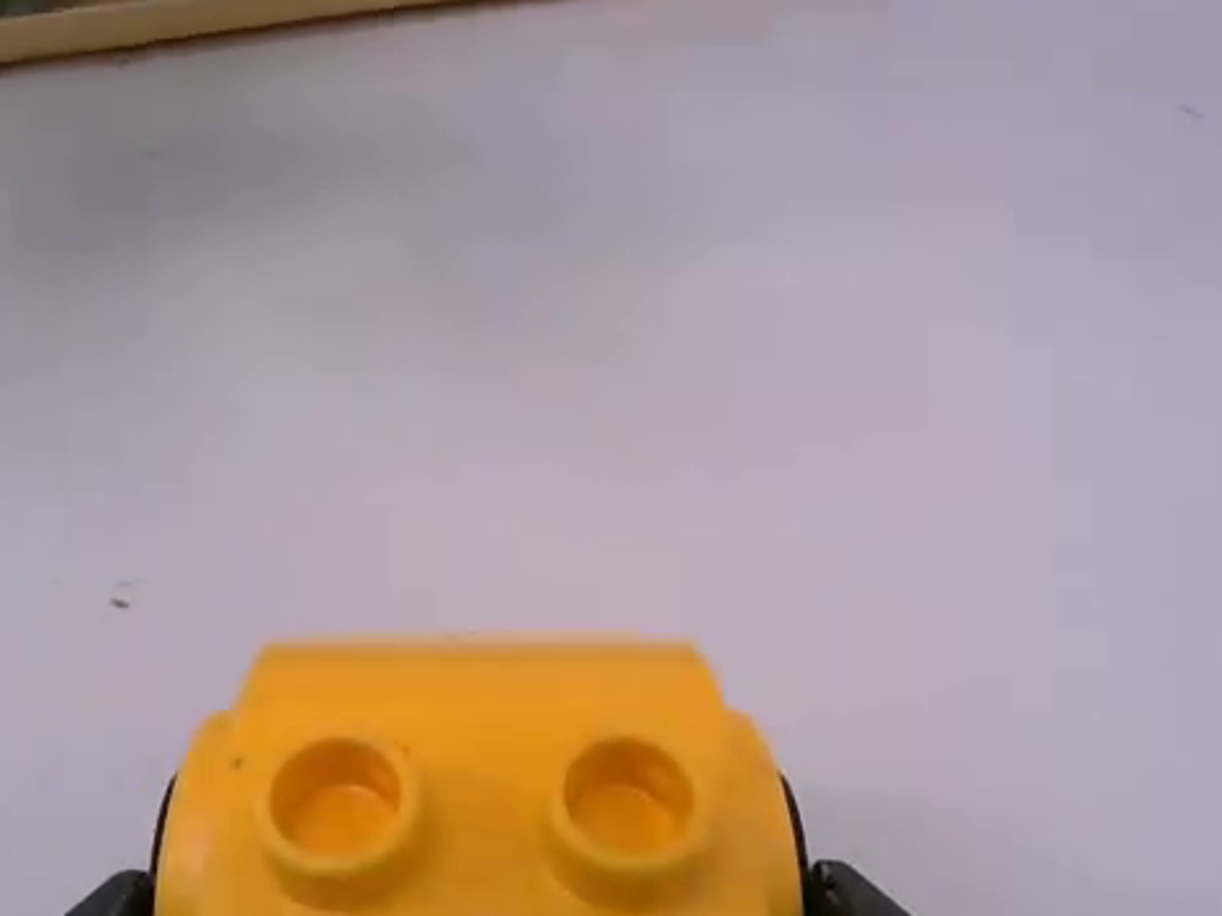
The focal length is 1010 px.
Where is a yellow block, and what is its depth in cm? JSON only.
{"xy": [479, 886], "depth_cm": 7.4}
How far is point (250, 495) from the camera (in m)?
0.186
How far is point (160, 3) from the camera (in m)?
0.333
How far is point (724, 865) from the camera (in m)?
0.077
